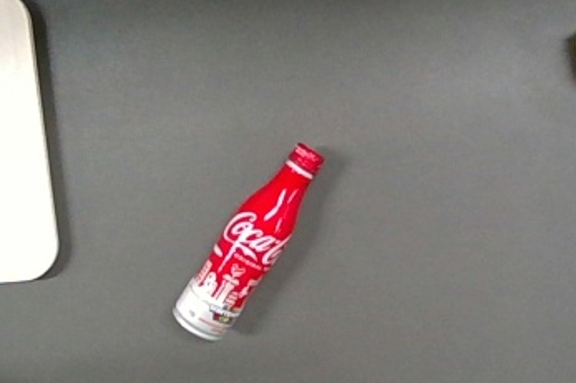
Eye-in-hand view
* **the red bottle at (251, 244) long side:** 0.19m
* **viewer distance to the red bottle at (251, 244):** 0.55m
